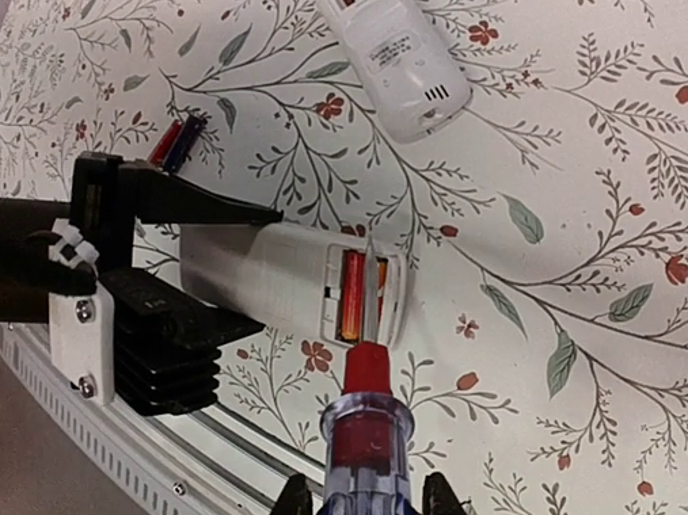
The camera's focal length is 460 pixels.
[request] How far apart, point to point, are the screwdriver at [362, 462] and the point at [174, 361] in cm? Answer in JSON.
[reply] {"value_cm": 5.7}
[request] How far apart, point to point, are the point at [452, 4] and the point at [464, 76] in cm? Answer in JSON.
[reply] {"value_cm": 4.5}
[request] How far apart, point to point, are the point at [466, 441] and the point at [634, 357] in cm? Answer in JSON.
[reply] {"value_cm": 8.7}
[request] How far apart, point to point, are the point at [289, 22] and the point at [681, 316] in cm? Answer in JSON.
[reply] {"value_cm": 25.9}
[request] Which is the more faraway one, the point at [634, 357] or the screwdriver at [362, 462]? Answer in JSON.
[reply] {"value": "point at [634, 357]"}
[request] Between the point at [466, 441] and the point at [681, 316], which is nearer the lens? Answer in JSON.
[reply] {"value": "point at [681, 316]"}
